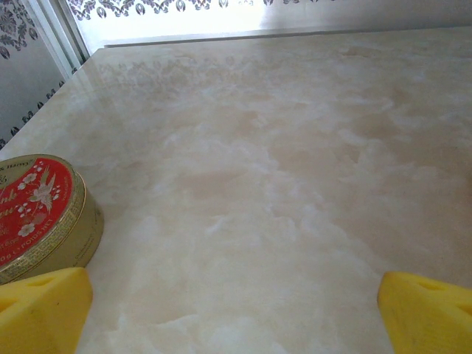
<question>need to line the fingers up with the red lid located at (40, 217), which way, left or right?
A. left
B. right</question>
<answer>A</answer>
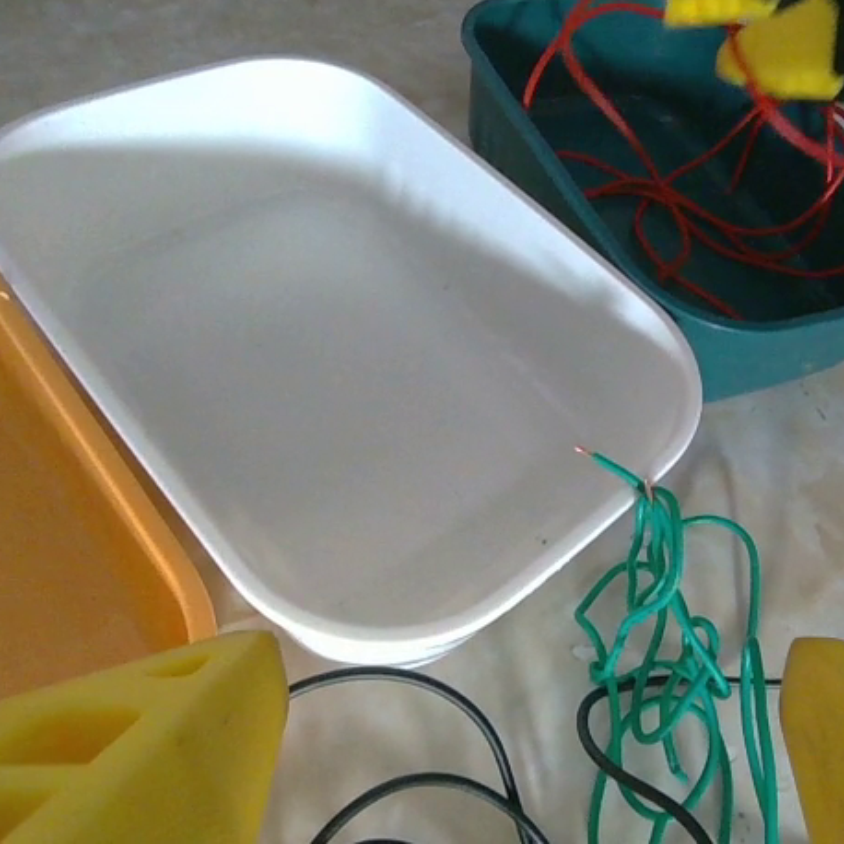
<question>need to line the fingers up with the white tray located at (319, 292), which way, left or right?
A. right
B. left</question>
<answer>B</answer>
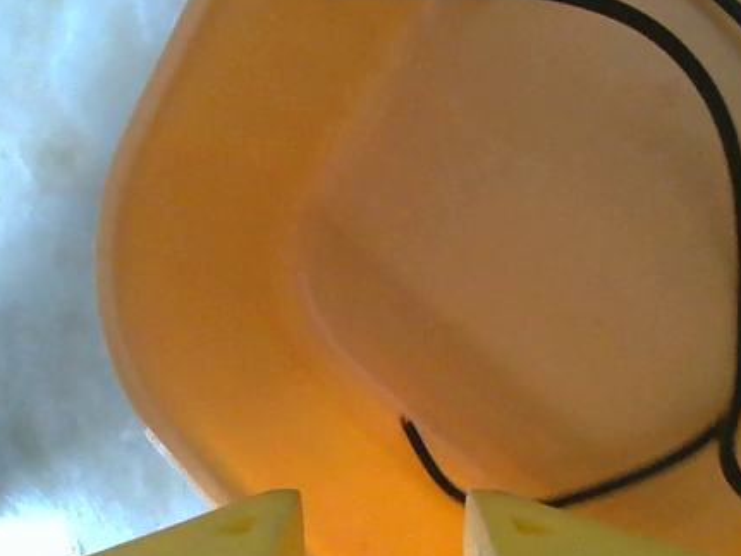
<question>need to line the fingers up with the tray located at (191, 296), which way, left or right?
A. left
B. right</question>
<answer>A</answer>
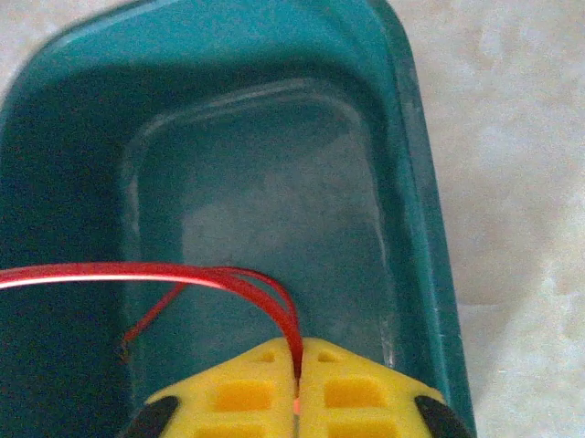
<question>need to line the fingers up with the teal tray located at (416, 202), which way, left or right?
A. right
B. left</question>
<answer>A</answer>
